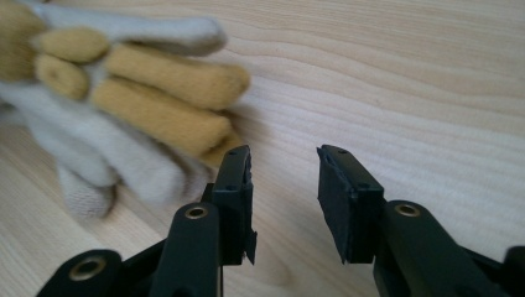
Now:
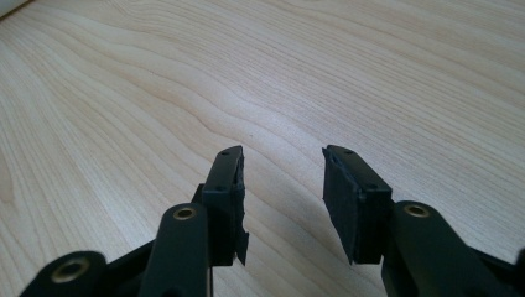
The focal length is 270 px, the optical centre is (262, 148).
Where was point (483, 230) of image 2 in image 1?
[471, 60]
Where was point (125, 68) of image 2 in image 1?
hidden
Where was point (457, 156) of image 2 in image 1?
[440, 21]
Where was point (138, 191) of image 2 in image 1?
hidden
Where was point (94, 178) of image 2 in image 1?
hidden
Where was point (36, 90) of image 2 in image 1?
hidden
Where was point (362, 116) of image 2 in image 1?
[360, 15]
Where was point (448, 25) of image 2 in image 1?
out of view
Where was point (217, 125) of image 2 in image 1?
[246, 50]
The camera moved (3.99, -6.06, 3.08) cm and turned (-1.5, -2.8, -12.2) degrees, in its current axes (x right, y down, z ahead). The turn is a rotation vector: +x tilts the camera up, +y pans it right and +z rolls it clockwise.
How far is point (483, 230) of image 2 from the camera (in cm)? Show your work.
In image 1: (471, 60)
Lens distortion: small
Without the rotation = (471, 60) rotated by (1.5, 2.8, 12.2) degrees = (510, 98)
Shift in y = 98 - 230 = -132 px
Pixels from centre = 98 - 148 = -50 px
Depth = (focal length * move down - pixels from centre * move ahead) / shift = (270 * (-6.06) - (-50) * 3.08) / (-132) = (-1636.2 - (-154)) / (-132) = -1482.2 / (-132) = 11.2 cm
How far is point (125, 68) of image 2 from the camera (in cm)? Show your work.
In image 1: hidden, so can't triangulate
Estimated depth: about 19.3 cm
